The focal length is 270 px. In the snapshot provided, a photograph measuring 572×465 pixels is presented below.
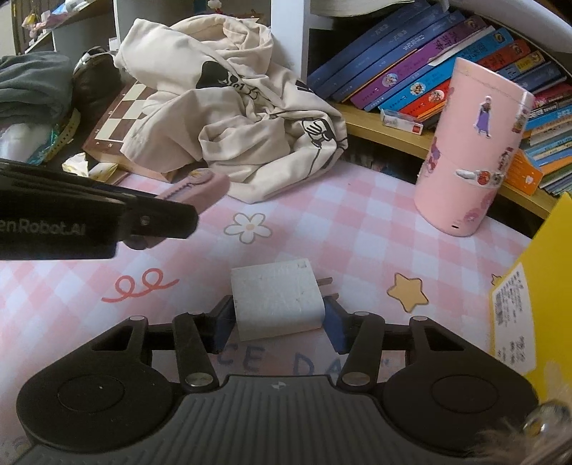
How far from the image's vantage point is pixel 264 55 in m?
0.234

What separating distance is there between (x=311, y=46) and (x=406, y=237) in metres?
0.287

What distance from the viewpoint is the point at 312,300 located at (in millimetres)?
133

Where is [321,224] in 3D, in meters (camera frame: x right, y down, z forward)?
(0.040, -0.012, 0.235)

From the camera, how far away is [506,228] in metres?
0.244

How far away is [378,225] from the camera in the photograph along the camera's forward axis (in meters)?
0.236

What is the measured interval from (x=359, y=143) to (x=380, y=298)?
0.221 meters

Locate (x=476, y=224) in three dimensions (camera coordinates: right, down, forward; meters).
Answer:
(0.204, -0.014, 0.218)

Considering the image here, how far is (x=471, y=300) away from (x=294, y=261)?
163mm

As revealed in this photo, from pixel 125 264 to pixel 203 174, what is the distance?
11.1cm

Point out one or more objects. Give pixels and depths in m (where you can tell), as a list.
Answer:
- cutter (195,191): 0.148 m
- yellow box (536,293)
- pink tube (472,154): 0.173 m
- cream shirt (232,107): 0.239 m
- table (358,229): 0.233 m
- white charger (277,299): 0.134 m

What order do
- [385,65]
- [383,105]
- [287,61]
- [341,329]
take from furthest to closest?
1. [383,105]
2. [385,65]
3. [287,61]
4. [341,329]

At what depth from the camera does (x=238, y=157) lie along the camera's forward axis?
0.253 m

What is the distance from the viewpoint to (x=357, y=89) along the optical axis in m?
0.323

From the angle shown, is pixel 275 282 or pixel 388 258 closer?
pixel 275 282

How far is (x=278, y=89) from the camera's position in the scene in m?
0.249

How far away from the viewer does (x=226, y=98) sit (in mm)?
230

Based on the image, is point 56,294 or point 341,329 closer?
point 341,329
